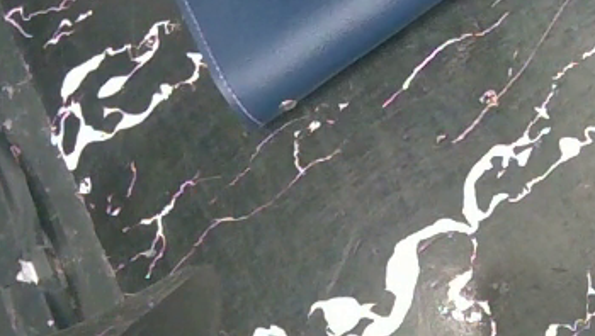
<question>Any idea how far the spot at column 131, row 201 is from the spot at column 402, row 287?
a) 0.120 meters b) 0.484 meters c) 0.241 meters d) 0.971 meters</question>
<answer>a) 0.120 meters</answer>
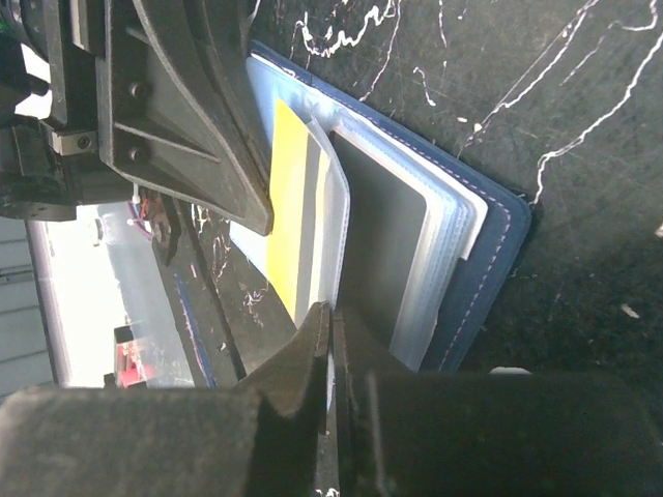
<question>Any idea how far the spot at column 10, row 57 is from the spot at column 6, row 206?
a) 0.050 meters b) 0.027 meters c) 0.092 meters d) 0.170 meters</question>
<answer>d) 0.170 meters</answer>
